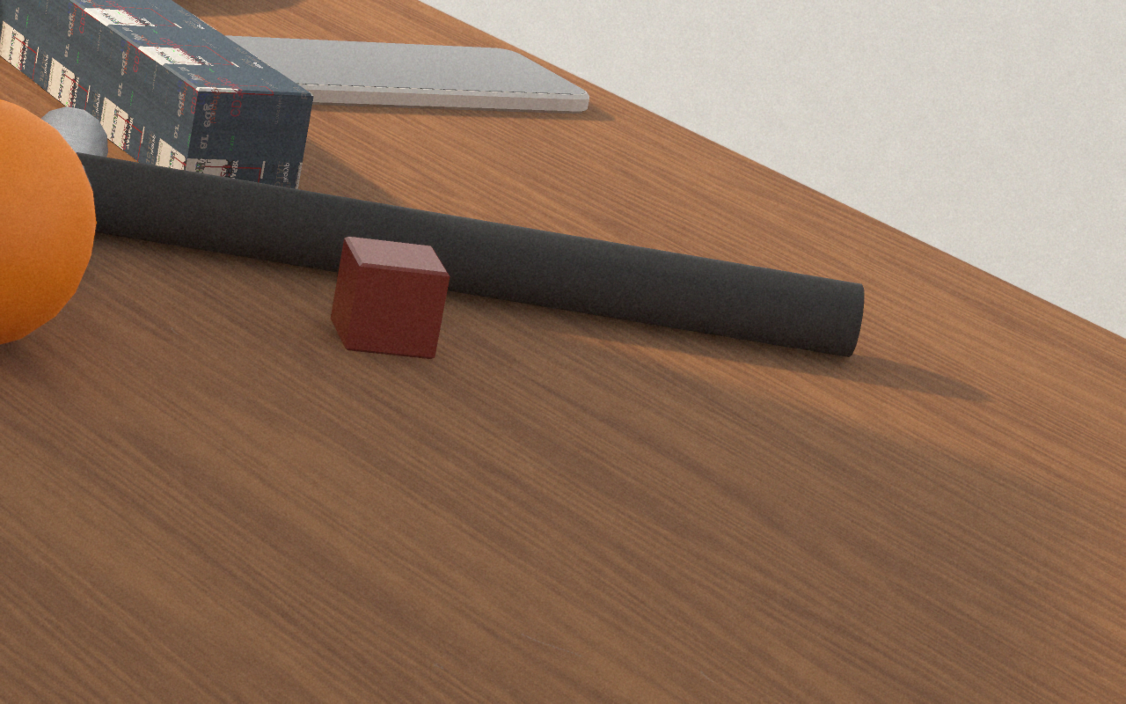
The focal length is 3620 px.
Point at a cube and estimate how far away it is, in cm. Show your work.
Position in the image: (389, 297)
Edges: (383, 353), (396, 242)
Span in pixels = sqrt((396 - 383)**2 + (353 - 242)**2) = 112 px
Actual span ~ 3.7 cm
Distance = focal length * actual span / span in pixels = 3620 * 3.7 / 112 = 119.6 cm
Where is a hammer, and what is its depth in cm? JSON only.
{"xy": [465, 252], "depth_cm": 118.9}
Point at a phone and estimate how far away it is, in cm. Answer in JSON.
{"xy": [417, 76], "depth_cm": 145.3}
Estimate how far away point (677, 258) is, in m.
1.20
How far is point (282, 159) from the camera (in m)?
1.27
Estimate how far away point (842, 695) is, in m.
0.93
